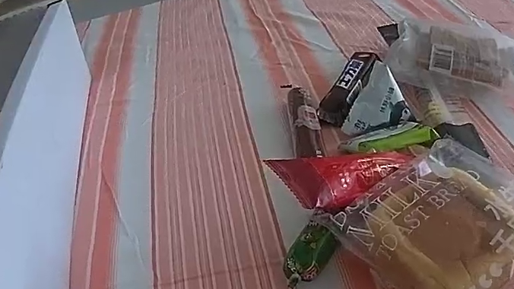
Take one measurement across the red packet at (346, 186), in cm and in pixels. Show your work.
Actual size ≈ 3.0 cm
Endpoints: (343, 153), (348, 206)
Apparent size = √((348 − 343)² + (206 − 153)²) = 53 px
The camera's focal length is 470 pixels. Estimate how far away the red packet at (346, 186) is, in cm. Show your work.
Depth = focal length × actual size ÷ apparent size = 470 × 3.0 ÷ 53 = 26.6 cm
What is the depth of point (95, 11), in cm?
211.5
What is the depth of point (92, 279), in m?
0.278
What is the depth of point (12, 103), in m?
0.259
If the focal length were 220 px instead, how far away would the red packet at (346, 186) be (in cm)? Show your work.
Depth = focal length × actual size ÷ apparent size = 220 × 3.0 ÷ 53 = 12.5 cm
